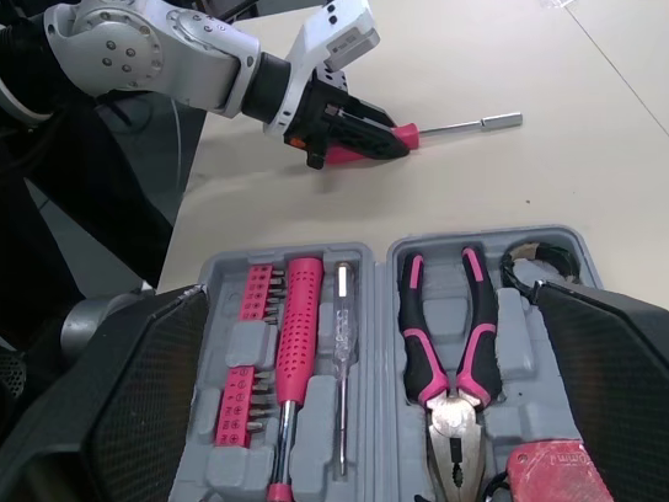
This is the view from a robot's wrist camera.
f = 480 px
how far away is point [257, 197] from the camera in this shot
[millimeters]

approximately 404 mm

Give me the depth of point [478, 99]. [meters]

approximately 0.447 m

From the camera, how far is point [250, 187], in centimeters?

approximately 41.5 cm

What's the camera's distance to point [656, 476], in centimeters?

approximately 6.6 cm

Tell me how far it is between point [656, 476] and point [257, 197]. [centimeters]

approximately 36.3 cm

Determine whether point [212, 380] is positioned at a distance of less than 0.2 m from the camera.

no

